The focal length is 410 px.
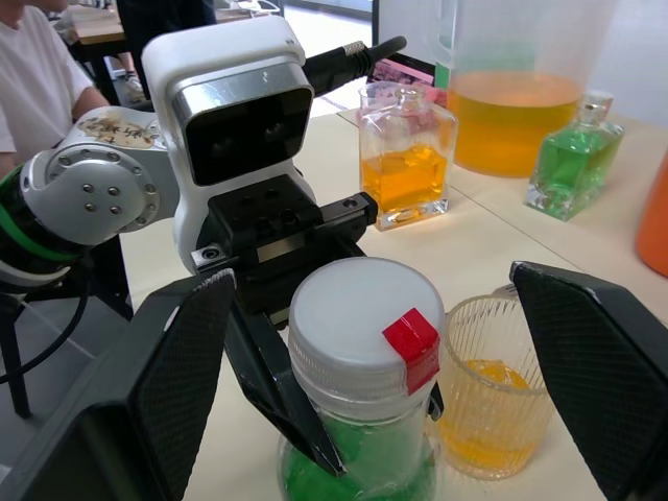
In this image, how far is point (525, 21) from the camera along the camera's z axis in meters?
0.446

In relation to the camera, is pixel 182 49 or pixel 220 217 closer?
pixel 182 49

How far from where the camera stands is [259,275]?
0.148 m

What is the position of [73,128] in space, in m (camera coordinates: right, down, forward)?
(-0.140, -0.063, 0.219)

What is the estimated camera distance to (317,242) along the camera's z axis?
0.154 m

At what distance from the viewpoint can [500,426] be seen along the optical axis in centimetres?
21.0

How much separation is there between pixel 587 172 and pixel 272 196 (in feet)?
1.356

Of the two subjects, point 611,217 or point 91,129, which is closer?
point 91,129

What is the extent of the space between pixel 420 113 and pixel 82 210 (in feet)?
1.062

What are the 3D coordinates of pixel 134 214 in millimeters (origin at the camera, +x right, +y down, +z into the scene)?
(-112, -18, 228)

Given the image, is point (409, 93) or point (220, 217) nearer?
point (220, 217)

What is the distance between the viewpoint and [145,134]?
222 mm

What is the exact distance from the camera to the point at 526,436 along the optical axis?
21.7 centimetres

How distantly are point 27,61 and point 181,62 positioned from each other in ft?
3.405

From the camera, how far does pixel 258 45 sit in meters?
0.118

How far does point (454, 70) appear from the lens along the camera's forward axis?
1.727 feet

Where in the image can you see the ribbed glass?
(491,403)

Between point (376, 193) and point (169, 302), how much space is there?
1.247 ft
